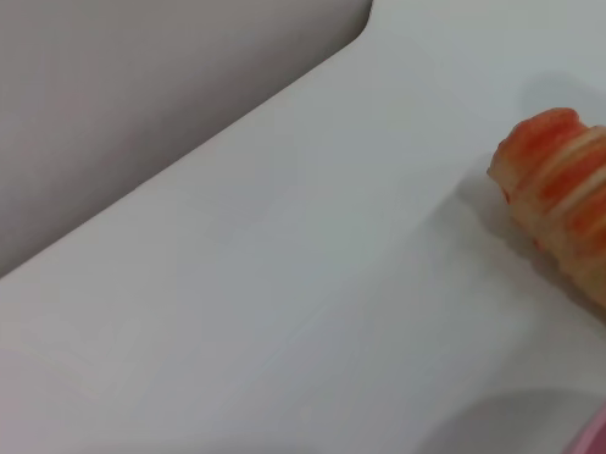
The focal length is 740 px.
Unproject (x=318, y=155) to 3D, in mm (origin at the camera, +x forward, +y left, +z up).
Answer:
(361, -8, 35)

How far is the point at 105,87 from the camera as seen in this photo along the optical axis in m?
0.329

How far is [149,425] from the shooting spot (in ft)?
0.910

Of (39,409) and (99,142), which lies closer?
(39,409)

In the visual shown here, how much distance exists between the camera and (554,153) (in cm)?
30.6

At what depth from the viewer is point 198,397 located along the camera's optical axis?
284mm

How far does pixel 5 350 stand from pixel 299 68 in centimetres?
22.5

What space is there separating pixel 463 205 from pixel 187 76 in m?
0.146

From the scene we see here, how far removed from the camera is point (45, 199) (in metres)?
0.341

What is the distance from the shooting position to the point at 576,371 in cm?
29.2

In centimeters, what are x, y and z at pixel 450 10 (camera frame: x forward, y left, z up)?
(42.9, -8.4, 12.4)

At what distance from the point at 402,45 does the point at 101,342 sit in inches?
8.97

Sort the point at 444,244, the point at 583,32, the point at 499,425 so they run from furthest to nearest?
the point at 583,32
the point at 444,244
the point at 499,425

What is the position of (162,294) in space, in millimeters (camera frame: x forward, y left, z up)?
(312, 59, -28)

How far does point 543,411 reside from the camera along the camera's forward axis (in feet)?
0.924

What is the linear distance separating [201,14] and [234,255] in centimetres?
11.4

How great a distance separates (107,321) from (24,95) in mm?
95

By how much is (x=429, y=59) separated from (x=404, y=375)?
190 millimetres

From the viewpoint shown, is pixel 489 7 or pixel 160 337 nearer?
pixel 160 337

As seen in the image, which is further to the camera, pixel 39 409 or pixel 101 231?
pixel 101 231

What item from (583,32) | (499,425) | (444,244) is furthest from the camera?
(583,32)

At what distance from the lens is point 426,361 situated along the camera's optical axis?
0.964ft

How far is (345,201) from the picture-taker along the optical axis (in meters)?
0.344
